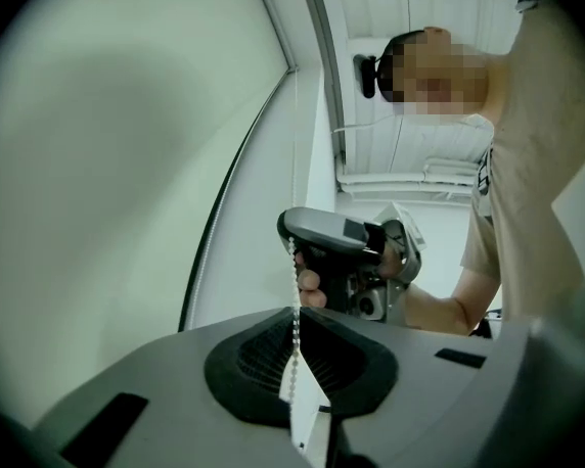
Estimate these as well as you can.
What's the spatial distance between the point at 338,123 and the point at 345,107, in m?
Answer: 0.341 m.
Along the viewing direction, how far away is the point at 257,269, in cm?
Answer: 28.8 cm.
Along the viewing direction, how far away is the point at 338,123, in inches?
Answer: 54.1 in.
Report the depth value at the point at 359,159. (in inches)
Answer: 69.8 in.
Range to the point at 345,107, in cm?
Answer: 104.7 cm.
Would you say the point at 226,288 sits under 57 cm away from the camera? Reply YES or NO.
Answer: YES.
